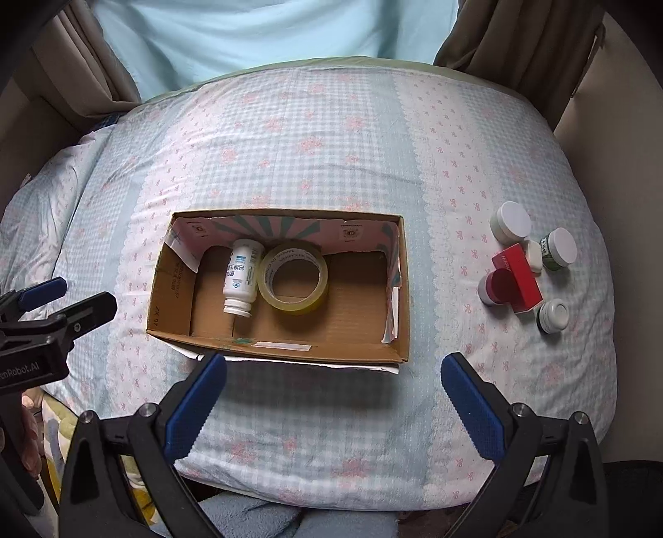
**Question:** Camera-to-white pill bottle located at (243, 275) range?
**Answer:** Roughly 33.0cm.

**Question:** checking depth order, the open cardboard box located at (274, 352) or the red box located at (518, 277) nearer the camera?
**Answer:** Pretty sure it's the open cardboard box.

**Question:** Compute the real length of the white pill bottle located at (243, 275).
**Answer:** Around 10.6cm long.

**Question:** Say the depth of the yellow tape roll located at (293, 277).
**Answer:** It's about 37.3cm away.

